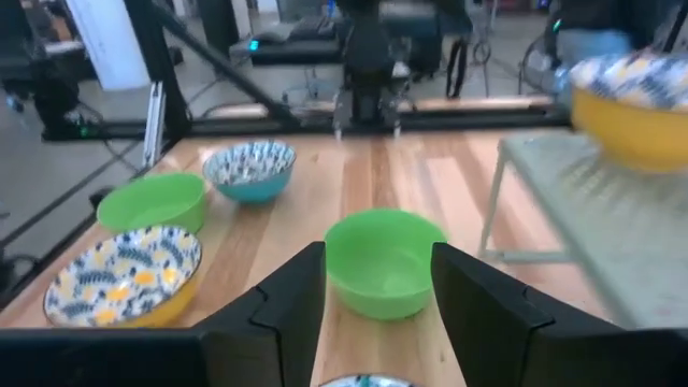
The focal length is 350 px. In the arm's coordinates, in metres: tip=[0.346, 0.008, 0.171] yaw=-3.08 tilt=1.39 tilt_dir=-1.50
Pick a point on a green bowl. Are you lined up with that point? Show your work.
Green bowl: at (383, 258)
Going straight down, the gripper lands: below the picture
Gap right in the picture ≈ 0.022 m
Gap up in the picture ≈ 0.203 m
Picture right, in the arm's axes = (cos(yaw), sin(yaw)) = (cos(-3.08), sin(-3.08)) = (-0.998, -0.062)
Picture up, in the arm's axes = (-sin(yaw), cos(yaw)) = (0.062, -0.998)
Move = gap right * picture right + gap up * picture up = 0.022 * (-0.998, -0.062) + 0.203 * (0.062, -0.998) = (-0.009, -0.204) m
Goal = tip + move = (0.346, 0.008) + (-0.009, -0.204) = (0.337, -0.196) m
Distance to move = sqrt((-0.009)^2 + (-0.204)^2) = 0.204 m
Lined up (within 0.02 m)? 0.204 >= 0.02, so no
